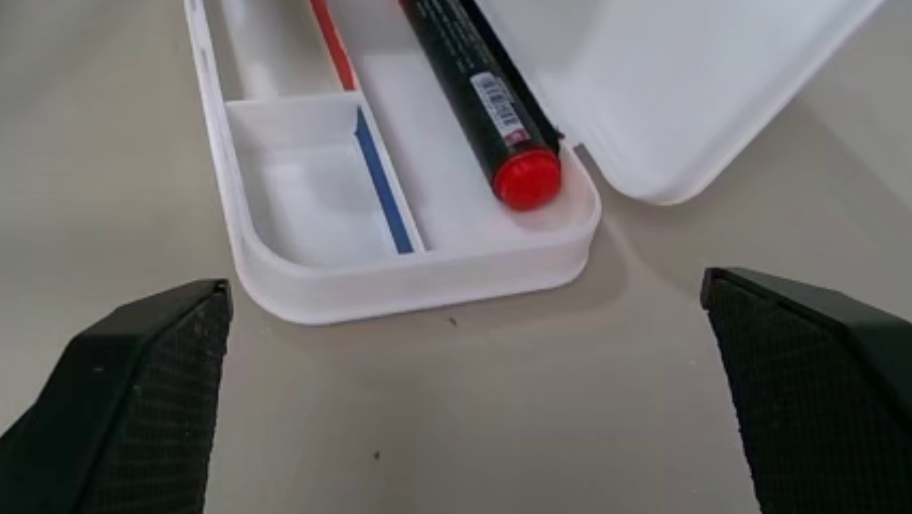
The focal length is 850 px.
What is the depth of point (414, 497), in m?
0.167
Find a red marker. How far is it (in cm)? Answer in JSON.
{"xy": [523, 168], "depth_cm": 21.1}
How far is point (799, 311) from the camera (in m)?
0.083
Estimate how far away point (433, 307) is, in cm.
20.9
